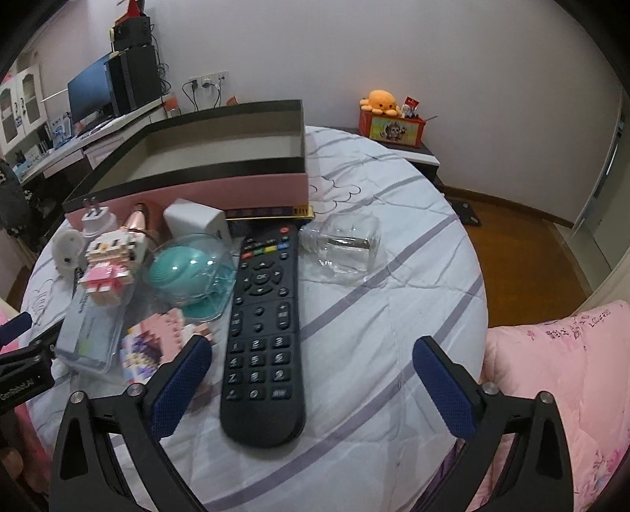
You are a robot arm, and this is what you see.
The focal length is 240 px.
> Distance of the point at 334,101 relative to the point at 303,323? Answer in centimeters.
137.7 cm.
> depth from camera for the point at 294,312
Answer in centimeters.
12.9 cm.
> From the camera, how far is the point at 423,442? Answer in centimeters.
9.5 cm.
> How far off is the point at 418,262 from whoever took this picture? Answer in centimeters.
17.4 cm.
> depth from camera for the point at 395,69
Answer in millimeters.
922 mm.
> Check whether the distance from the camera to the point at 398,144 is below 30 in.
No.
